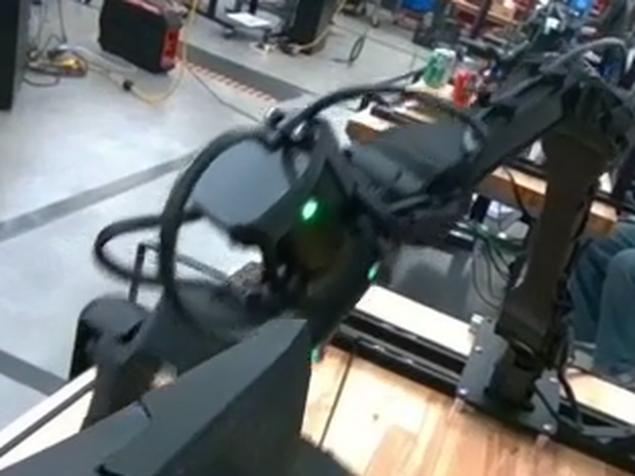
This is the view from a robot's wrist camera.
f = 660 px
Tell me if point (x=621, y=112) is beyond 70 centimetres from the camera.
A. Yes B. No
B. No
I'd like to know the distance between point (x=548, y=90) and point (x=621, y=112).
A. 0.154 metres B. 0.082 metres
B. 0.082 metres
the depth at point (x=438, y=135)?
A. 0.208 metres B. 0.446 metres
B. 0.446 metres
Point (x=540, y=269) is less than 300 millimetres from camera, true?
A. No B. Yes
A. No
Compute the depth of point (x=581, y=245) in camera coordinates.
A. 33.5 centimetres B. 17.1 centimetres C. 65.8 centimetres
C. 65.8 centimetres
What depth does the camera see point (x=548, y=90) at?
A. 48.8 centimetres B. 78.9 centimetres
A. 48.8 centimetres
